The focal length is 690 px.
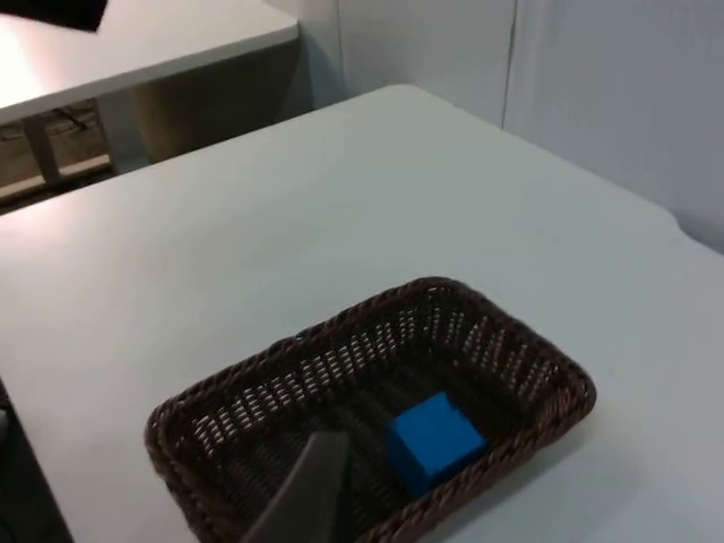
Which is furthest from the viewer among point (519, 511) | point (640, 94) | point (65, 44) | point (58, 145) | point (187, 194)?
point (58, 145)

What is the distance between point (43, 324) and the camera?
0.66 m

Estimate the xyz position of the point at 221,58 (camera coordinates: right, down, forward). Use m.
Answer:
(-0.236, -0.394, 1.173)

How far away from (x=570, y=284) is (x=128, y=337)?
0.43 meters

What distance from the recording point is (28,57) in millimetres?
1122

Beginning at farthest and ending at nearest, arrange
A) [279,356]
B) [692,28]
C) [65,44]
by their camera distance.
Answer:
[65,44] → [692,28] → [279,356]

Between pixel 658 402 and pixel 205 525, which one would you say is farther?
pixel 658 402

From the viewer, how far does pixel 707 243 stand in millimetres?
775

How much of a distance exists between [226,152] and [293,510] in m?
0.87

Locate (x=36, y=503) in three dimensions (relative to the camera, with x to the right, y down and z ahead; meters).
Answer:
(-0.240, 0.158, 0.517)

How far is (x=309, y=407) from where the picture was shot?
1.853ft

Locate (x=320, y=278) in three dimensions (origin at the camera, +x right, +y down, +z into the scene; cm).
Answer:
(-4.1, -1.3, 70.8)

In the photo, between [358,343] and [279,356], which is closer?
[279,356]

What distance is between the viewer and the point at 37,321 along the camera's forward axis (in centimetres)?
66.7

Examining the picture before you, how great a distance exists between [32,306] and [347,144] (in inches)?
17.54

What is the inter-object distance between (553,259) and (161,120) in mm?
903

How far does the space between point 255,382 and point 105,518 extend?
0.14 metres

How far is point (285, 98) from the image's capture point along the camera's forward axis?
4.608 feet

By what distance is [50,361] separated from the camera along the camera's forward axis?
0.62 m

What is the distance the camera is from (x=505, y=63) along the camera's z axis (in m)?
0.90

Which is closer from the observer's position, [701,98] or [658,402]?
[658,402]

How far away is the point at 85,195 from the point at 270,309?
325 mm

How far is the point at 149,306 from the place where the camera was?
681 mm
